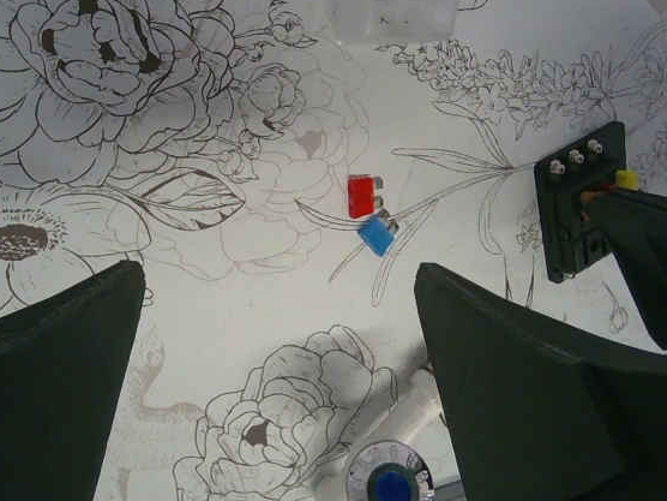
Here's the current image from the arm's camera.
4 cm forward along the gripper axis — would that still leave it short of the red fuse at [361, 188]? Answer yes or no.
Yes
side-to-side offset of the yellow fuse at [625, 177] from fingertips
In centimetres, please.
20.2 cm to the right
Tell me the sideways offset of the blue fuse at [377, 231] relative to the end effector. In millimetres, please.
54 mm to the right
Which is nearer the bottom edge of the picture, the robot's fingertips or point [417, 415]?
Point [417, 415]
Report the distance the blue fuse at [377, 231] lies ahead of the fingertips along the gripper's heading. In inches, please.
Roughly 2.5 in
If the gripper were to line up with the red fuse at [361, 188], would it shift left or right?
Right
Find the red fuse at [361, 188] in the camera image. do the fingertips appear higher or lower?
Lower
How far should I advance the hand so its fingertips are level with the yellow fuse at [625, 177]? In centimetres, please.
Roughly 10.4 cm
